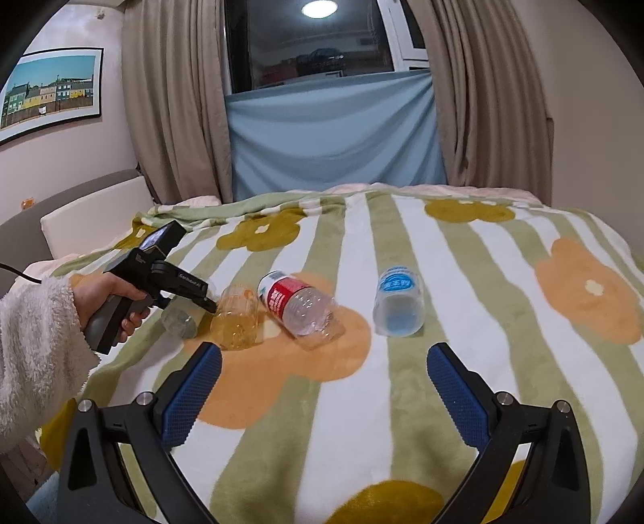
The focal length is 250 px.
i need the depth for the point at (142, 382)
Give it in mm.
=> 242
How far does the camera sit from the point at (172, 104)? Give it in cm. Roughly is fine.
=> 84
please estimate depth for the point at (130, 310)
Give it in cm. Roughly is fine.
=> 23
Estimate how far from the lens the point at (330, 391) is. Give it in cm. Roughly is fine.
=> 23
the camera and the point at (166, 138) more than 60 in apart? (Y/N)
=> N.
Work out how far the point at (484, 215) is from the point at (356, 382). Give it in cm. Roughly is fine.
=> 51
